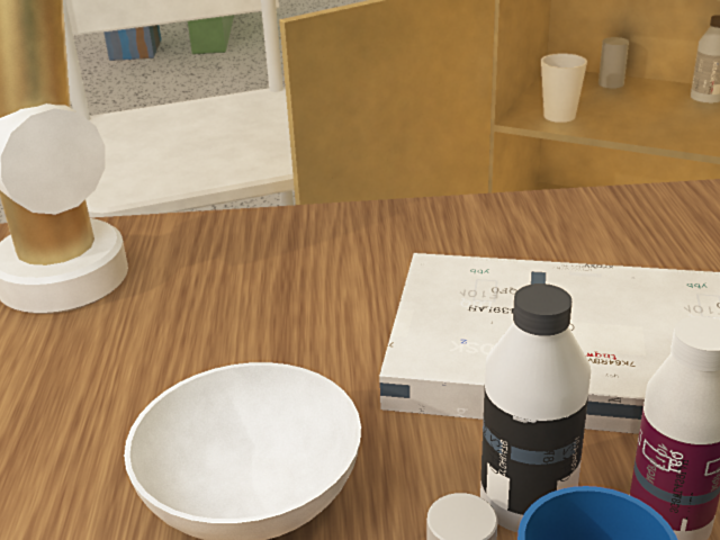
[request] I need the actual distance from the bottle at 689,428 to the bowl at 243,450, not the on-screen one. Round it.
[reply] 0.28 meters
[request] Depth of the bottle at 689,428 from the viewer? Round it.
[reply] 0.46 meters
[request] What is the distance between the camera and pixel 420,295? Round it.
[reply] 0.69 meters
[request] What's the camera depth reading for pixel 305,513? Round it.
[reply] 0.49 meters
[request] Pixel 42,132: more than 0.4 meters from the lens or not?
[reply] yes
